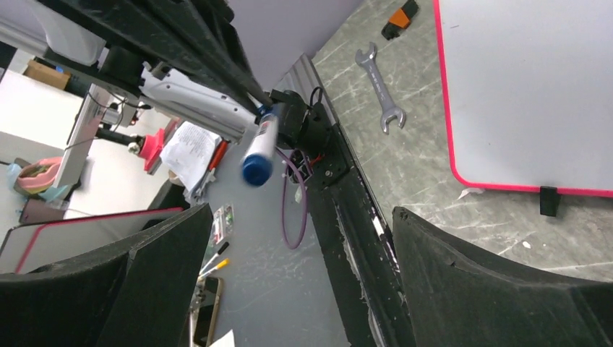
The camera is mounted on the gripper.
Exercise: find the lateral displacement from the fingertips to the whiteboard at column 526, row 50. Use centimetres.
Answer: Right: 20.6 cm
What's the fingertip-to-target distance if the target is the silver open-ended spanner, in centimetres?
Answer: Approx. 40.2 cm
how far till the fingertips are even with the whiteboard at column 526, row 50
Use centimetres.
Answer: Approx. 19.4 cm
